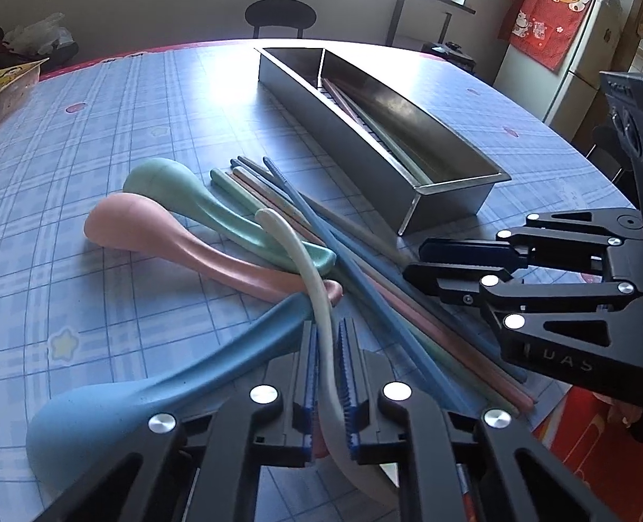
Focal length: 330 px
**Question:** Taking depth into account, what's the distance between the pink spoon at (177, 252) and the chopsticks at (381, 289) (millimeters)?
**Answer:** 102 millimeters

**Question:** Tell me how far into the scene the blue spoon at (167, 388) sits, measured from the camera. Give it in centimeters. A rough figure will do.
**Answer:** 11 centimeters

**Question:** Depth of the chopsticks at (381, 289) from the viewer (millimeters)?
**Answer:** 159 millimeters

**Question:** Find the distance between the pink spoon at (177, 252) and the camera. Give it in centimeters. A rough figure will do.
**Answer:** 15 centimeters

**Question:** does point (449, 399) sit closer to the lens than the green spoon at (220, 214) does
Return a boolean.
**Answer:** True

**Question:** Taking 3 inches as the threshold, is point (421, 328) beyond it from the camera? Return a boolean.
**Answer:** True

